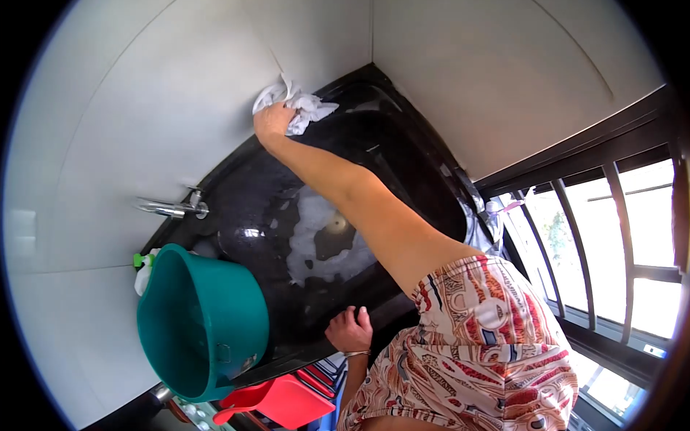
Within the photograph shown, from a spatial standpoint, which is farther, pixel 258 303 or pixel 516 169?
pixel 258 303

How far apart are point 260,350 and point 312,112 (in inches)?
22.54

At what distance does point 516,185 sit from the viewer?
40.2cm

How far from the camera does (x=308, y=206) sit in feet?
2.171

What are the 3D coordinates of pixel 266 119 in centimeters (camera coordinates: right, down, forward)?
(-14.5, -17.6, 36.8)

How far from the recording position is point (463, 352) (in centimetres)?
11.5

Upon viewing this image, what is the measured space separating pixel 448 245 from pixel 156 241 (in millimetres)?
738

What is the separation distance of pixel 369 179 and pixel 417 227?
94mm

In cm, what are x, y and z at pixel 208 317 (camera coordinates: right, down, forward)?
(-23.4, 17.5, 30.2)

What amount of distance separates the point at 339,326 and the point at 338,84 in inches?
22.61

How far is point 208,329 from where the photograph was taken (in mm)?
292

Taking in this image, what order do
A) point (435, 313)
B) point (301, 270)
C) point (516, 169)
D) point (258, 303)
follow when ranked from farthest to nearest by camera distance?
point (301, 270), point (258, 303), point (516, 169), point (435, 313)

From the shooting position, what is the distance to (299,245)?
0.660 meters

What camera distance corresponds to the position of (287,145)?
35.0 cm

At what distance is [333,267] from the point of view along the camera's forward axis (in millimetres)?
652

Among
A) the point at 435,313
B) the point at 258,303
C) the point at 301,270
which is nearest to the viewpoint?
the point at 435,313

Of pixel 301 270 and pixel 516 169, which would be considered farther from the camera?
pixel 301 270

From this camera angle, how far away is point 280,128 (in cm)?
39.3

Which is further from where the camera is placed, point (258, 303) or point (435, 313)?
point (258, 303)

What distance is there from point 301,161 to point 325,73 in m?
0.247

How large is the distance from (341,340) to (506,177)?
0.515m

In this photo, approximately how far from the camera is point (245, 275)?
1.666ft

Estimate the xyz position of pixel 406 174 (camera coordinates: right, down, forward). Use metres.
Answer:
(0.155, -0.103, 0.542)
